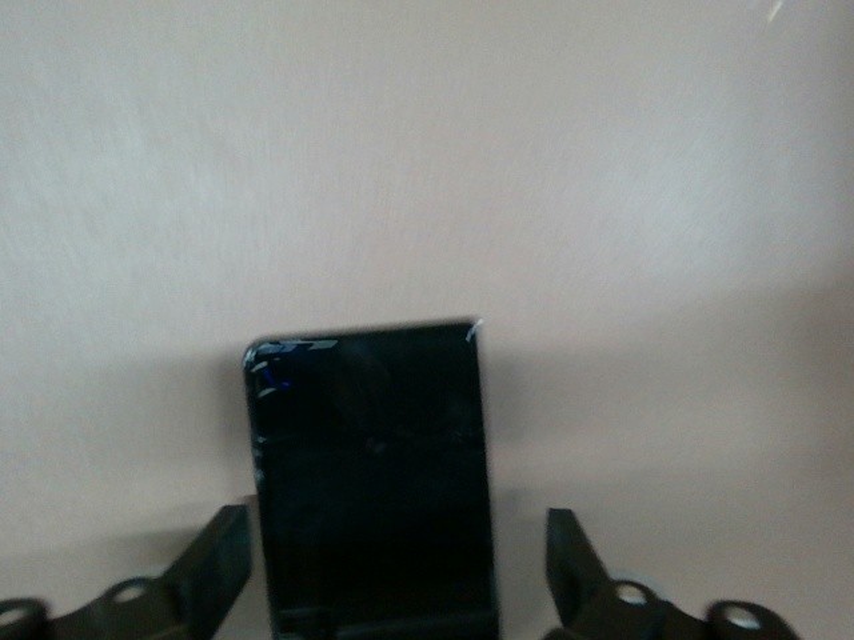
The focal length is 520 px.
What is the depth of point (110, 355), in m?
0.15
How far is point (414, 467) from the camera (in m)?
0.14
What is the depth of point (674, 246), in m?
0.19
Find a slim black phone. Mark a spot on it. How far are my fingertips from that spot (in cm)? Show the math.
Where the fingertips would meet: pixel (398, 521), depth: about 16.4 cm
Slim black phone: pixel (368, 439), depth: about 13.6 cm
Ahead = object depth - fingertip depth = 13.6 - 16.4 = -2.8 cm
Right of the fingertips: about -0.6 cm
Down from the fingertips: about -3.2 cm
Straight-line distance = sqrt(ahead^2 + right^2 + down^2) = sqrt((-2.8)^2 + (-0.6)^2 + (-3.2)^2) = 4.3 cm
